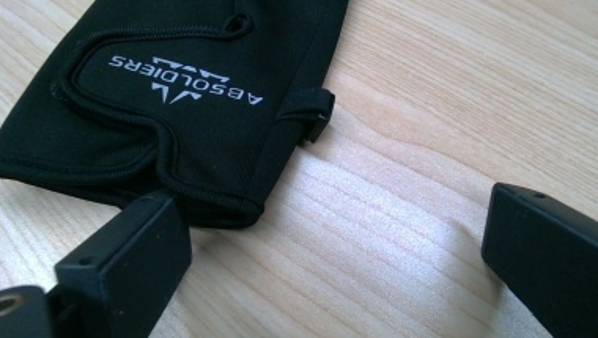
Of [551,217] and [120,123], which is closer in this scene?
[551,217]

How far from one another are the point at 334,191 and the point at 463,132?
52mm

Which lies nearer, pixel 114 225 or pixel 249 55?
pixel 114 225

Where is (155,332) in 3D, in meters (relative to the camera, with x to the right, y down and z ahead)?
(-0.038, 0.043, 0.090)

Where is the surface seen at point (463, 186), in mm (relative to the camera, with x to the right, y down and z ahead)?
(54, 6, 111)

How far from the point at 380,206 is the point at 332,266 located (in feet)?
0.081

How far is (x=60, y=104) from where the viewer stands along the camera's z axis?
0.109 metres

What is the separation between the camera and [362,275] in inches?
3.87

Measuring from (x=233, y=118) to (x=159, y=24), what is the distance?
5.0cm

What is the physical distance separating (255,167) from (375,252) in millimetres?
44

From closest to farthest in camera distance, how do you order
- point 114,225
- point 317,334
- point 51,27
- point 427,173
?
point 114,225, point 317,334, point 427,173, point 51,27

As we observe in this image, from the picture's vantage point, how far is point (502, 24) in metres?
0.148

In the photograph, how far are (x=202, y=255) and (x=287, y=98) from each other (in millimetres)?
55

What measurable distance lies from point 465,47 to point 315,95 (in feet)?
0.257

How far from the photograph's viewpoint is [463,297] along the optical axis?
9.5 centimetres

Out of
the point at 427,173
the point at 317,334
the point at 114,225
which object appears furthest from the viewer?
the point at 427,173

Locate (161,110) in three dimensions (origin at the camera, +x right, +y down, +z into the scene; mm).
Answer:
(-41, -17, 104)

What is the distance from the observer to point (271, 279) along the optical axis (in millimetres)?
98

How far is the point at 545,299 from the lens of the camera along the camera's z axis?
68 millimetres

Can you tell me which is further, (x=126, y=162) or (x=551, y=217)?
(x=126, y=162)

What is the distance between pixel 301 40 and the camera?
0.127 metres

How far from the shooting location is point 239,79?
0.112 meters

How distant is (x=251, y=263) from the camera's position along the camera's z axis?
100 millimetres
